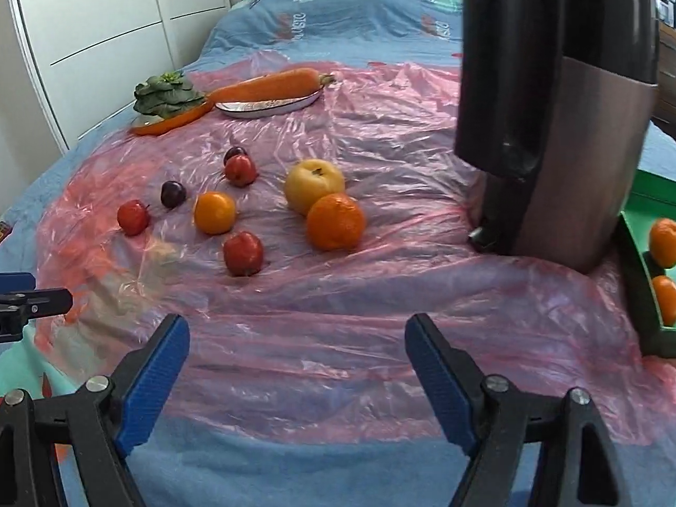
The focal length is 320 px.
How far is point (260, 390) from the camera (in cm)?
16.5
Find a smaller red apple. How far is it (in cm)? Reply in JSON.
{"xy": [243, 250], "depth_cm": 23.7}
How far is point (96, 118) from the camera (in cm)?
100.3
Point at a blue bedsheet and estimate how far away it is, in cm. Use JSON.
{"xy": [228, 497], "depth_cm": 11.7}
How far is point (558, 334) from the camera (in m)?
0.141
